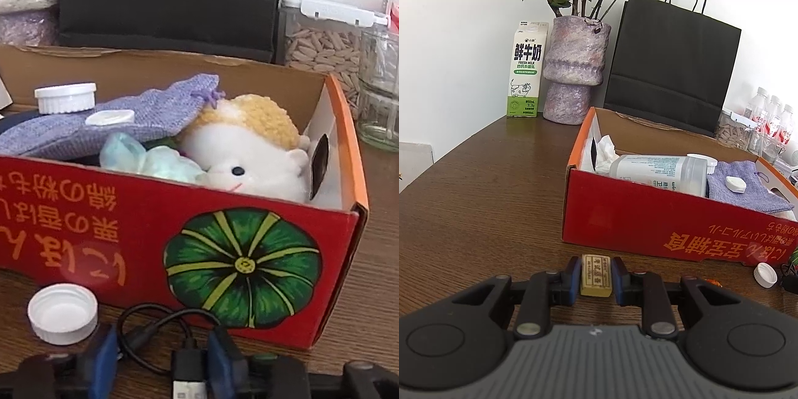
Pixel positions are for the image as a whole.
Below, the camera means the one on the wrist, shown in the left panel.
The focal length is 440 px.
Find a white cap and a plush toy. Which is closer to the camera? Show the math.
White cap: at (63, 312), depth ~ 18.2 cm
Plush toy: at (250, 154), depth ~ 22.8 cm
Depths: 18.2 < 22.8
Answer: white cap
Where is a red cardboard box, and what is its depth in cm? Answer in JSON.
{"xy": [67, 220], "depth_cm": 17.4}
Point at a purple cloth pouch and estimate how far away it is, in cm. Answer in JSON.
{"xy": [72, 135], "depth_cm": 17.6}
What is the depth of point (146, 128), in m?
0.204
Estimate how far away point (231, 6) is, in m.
0.416
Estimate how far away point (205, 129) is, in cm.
24.7
